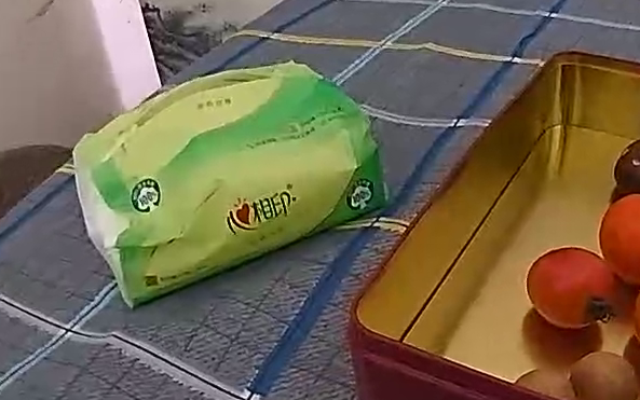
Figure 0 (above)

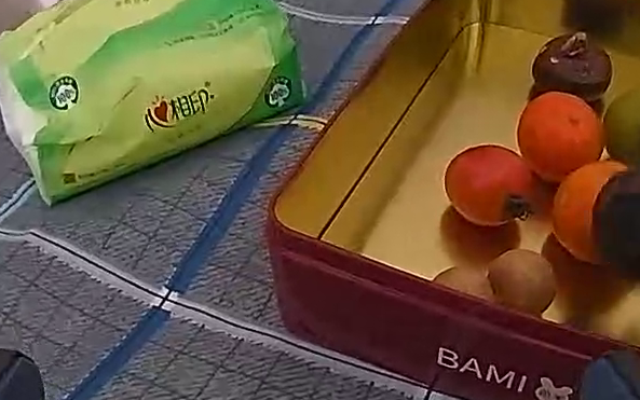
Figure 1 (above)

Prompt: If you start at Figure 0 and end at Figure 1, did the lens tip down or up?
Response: down

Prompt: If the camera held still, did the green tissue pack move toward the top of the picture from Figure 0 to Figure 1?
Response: yes

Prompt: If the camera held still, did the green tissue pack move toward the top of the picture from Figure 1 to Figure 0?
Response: no

